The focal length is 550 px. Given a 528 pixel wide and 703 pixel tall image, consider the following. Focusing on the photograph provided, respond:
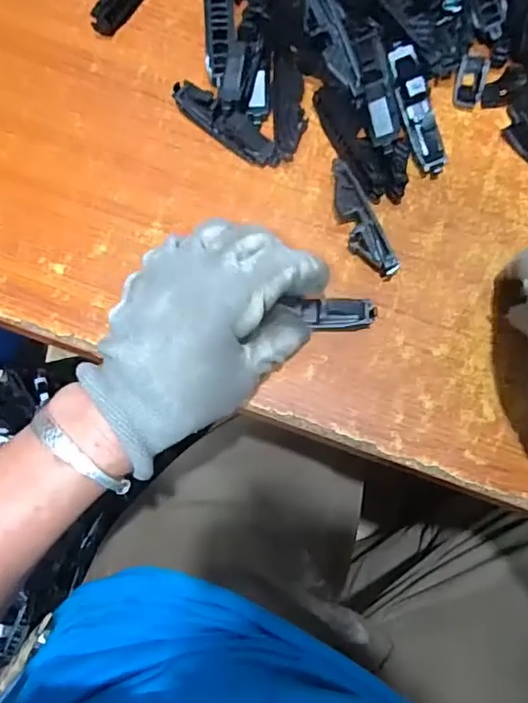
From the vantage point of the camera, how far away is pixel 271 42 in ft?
1.202

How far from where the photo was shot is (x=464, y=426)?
0.328 meters

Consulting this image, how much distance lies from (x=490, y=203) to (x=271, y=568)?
0.960 ft

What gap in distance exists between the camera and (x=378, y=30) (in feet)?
1.204

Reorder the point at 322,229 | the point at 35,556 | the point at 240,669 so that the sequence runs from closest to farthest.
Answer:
the point at 35,556
the point at 240,669
the point at 322,229

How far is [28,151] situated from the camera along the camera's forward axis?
371 millimetres

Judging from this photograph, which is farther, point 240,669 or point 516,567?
point 516,567

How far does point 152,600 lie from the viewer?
36.6 cm

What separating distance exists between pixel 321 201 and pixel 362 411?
141mm

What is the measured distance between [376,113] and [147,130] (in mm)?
149

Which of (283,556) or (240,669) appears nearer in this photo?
(240,669)

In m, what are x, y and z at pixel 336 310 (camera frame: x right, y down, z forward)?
(0.044, -0.024, 0.336)

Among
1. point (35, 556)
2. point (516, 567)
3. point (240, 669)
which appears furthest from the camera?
point (516, 567)

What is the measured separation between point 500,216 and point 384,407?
151 millimetres

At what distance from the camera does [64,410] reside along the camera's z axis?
274 mm

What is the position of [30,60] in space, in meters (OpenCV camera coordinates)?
(-0.157, -0.195, 0.388)

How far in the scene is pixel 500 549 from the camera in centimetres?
45.7

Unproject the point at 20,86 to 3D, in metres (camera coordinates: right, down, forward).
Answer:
(-0.162, -0.175, 0.382)

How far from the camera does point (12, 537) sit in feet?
0.846

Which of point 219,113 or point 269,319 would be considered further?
point 219,113

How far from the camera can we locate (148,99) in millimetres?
384

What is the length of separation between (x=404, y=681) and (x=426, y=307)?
0.890 ft

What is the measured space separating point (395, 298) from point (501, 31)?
0.626 feet
